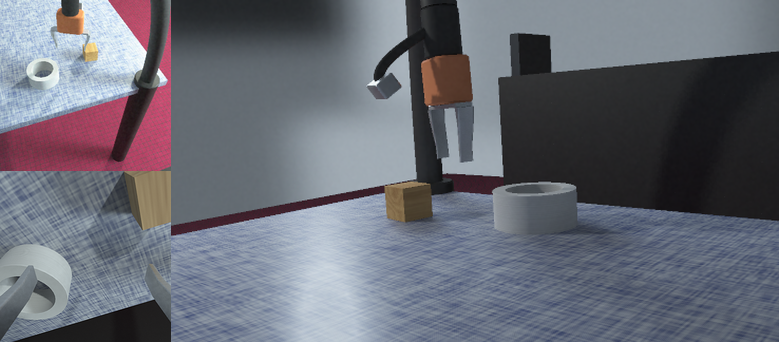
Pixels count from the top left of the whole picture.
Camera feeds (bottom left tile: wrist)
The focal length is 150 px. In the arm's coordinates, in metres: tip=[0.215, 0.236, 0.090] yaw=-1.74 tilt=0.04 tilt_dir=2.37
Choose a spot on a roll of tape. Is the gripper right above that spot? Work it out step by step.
Roll of tape: at (45, 272)
Going straight down, the gripper lands at: (92, 229)
Error right in the image ~ -0.056 m
Error up in the image ~ -0.034 m
Image right, in the arm's axes = (cos(yaw), sin(yaw)) = (cos(-1.74), sin(-1.74)) = (-0.168, -0.986)
Image up, in the arm's axes = (-sin(yaw), cos(yaw)) = (0.986, -0.168)
Move = error right * image right + error up * image up = -0.056 * (-0.168, -0.986) + (-0.034) * (0.986, -0.168) = (-0.024, 0.061) m
Target = tip + move = (0.215, 0.236) + (-0.024, 0.061) = (0.191, 0.297) m
Distance to move = sqrt((-0.024)**2 + 0.061**2) = 0.066 m
Lined up (within 0.02 m)? 0.066 >= 0.02, so no
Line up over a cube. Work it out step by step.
Cube: at (161, 196)
Going straight down, the gripper lands at: (92, 229)
Error right in the image ~ 0.060 m
Error up in the image ~ 0.054 m
Image right, in the arm's axes = (cos(yaw), sin(yaw)) = (cos(-1.74), sin(-1.74)) = (-0.168, -0.986)
Image up, in the arm's axes = (-sin(yaw), cos(yaw)) = (0.986, -0.168)
Move = error right * image right + error up * image up = 0.060 * (-0.168, -0.986) + 0.054 * (0.986, -0.168) = (0.043, -0.068) m
Target = tip + move = (0.215, 0.236) + (0.043, -0.068) = (0.258, 0.168) m
Distance to move = sqrt(0.043**2 + (-0.068)**2) = 0.080 m
Lined up to begin with (within 0.02 m)? 0.080 >= 0.02, so no
